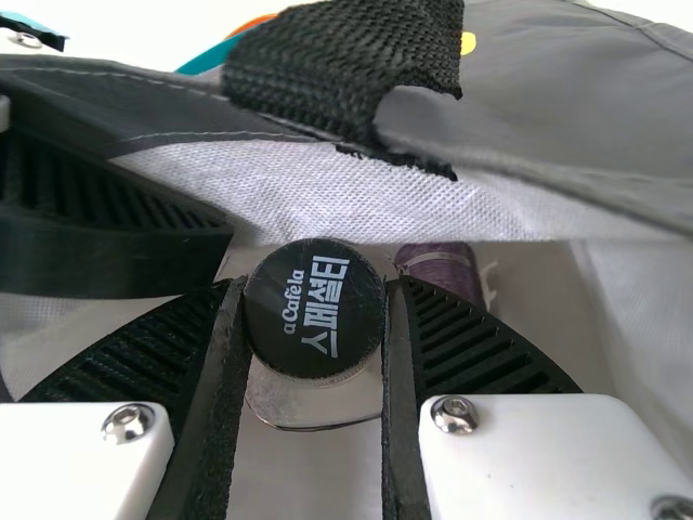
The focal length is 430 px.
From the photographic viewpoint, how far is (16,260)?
0.297 feet

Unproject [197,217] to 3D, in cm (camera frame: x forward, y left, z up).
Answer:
(11.5, 4.1, 1.1)

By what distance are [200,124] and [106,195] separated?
0.029 m

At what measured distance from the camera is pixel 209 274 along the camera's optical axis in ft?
0.390

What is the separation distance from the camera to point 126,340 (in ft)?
0.290

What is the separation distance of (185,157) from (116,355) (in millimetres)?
55

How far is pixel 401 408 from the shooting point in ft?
0.239

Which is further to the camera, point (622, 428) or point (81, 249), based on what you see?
point (81, 249)

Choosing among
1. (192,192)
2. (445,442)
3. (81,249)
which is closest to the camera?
(445,442)

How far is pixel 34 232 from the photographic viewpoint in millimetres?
89

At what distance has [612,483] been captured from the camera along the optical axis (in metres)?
0.054

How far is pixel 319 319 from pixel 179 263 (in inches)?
1.57

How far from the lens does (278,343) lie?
4.28 inches

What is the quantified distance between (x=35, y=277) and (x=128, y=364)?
0.111 feet

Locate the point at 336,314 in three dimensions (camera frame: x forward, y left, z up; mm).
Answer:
(108, 3, -14)

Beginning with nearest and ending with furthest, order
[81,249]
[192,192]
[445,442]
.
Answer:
[445,442] → [81,249] → [192,192]

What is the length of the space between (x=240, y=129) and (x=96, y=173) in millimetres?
41

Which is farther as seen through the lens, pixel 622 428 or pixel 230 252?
pixel 230 252

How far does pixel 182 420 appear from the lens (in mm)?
70

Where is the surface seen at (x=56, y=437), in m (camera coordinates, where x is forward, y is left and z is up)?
(0.061, 0.042, -0.026)

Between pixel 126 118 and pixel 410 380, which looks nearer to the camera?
pixel 410 380

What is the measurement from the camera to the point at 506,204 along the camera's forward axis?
99mm
